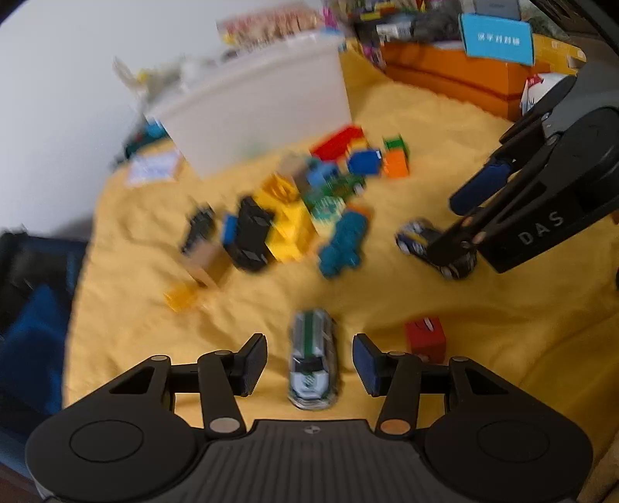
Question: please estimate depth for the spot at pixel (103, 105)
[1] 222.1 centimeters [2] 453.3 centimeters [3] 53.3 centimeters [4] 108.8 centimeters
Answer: [3] 53.3 centimeters

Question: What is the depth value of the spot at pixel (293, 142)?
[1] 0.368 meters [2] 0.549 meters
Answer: [1] 0.368 meters

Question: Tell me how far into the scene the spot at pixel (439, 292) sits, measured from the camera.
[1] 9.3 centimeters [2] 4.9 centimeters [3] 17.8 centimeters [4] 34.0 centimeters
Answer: [3] 17.8 centimeters

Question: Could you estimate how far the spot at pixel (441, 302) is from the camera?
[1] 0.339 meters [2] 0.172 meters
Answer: [2] 0.172 meters

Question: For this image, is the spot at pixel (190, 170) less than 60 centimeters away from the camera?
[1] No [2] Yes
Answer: [2] Yes

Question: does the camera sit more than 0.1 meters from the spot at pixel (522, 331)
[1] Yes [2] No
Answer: [1] Yes

